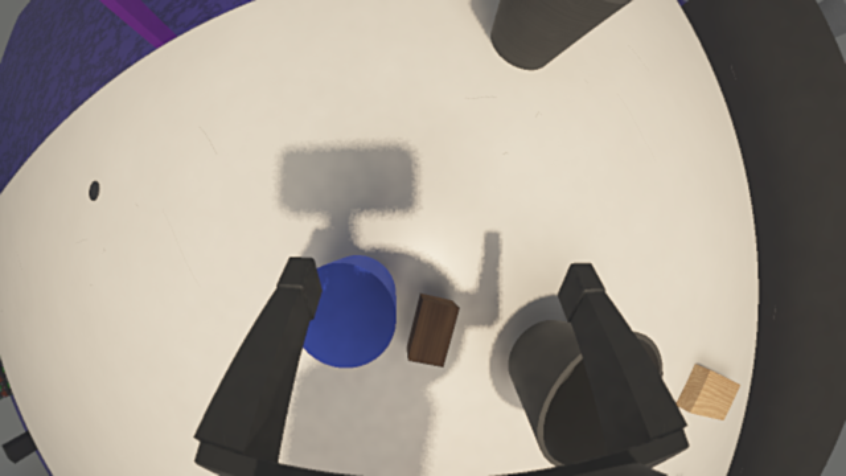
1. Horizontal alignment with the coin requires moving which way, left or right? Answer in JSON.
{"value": "left"}
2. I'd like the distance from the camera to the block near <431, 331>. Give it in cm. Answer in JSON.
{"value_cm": 17.6}
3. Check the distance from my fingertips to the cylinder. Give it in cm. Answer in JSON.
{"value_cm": 5.0}
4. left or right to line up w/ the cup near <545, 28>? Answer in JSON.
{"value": "right"}
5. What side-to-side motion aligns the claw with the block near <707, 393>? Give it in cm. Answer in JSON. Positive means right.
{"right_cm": 28.5}
